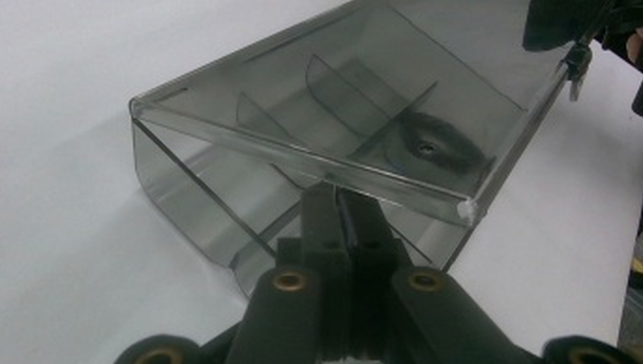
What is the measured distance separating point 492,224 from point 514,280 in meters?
0.035

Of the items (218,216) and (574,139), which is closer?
(218,216)

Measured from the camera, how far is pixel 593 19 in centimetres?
21.5

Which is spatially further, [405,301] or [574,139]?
[574,139]

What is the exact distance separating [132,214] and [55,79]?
86 millimetres

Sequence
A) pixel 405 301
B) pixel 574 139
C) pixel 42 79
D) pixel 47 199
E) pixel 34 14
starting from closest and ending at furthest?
1. pixel 405 301
2. pixel 47 199
3. pixel 42 79
4. pixel 34 14
5. pixel 574 139

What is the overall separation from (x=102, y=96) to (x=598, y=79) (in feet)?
1.492

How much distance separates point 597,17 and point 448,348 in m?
0.229

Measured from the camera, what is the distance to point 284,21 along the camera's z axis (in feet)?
0.951

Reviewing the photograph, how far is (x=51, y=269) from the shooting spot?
0.146m

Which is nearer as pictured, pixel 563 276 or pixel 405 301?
pixel 405 301

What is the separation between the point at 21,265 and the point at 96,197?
3.8cm

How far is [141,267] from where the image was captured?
0.519 feet

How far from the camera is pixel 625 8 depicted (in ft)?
0.756

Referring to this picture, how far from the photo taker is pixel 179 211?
16.2cm

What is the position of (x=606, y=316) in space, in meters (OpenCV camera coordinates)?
(0.161, 0.076, 0.238)

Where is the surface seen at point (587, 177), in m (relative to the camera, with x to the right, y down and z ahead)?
(0.197, -0.003, 0.315)

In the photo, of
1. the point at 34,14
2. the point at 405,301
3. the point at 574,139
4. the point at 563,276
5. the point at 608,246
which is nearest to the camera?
the point at 405,301

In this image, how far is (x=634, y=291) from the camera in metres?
1.343

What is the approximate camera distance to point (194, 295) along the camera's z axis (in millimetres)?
160

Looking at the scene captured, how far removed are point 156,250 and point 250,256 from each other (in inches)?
1.93

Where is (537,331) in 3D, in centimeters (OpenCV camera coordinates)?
(11.0, 7.7, 21.3)

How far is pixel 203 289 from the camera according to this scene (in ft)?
0.532
